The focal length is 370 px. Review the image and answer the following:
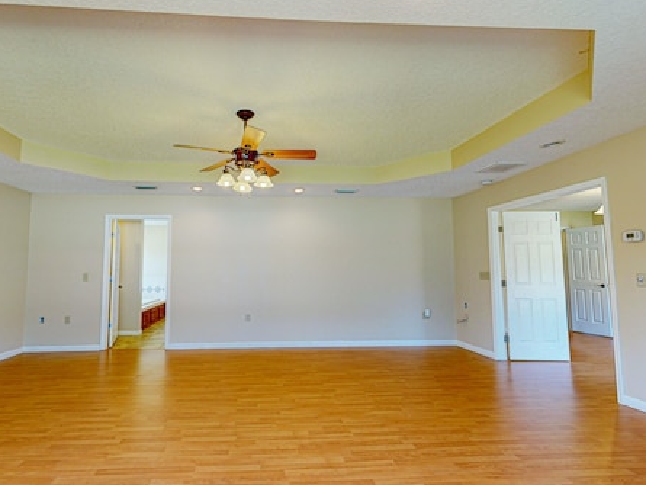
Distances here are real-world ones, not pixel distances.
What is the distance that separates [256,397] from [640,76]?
377cm

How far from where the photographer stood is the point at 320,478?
7.32 feet

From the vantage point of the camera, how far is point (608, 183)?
3899 mm

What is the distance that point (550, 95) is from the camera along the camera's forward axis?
3260mm

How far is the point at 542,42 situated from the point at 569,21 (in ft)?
1.82

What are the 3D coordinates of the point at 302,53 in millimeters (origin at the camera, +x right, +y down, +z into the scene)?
(-150, -1240, 2445)

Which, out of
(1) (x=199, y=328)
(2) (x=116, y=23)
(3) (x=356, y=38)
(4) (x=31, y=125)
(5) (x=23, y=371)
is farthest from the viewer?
(1) (x=199, y=328)

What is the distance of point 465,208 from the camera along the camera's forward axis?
20.5 feet

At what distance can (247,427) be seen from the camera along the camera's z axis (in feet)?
9.43

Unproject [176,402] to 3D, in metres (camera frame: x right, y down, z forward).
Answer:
(-1.37, 1.49, 3.30)

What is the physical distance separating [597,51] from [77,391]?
4929 mm

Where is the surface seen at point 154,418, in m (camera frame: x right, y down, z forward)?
(-1.40, 1.46, 2.93)

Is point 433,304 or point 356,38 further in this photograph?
point 433,304

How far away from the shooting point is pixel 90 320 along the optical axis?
523 cm

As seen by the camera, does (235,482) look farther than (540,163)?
No

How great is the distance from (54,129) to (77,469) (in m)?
3.13

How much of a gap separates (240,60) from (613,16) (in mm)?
2007

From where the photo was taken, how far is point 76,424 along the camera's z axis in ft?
8.95

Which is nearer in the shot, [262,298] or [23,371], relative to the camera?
[23,371]

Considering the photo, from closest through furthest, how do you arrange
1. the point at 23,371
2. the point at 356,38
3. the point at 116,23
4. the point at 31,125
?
the point at 116,23 → the point at 356,38 → the point at 31,125 → the point at 23,371

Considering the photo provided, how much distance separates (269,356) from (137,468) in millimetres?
3078

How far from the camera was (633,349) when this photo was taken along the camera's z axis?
3.71 metres

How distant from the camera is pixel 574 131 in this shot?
3.56m
